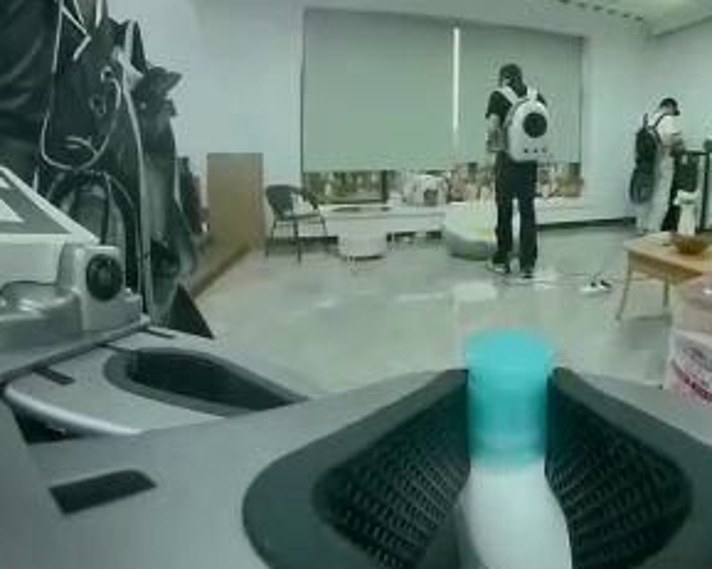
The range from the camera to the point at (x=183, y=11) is 10.5 ft.
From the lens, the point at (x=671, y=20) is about 8.1 ft away.
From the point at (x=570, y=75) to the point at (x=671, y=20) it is 4.9 ft.
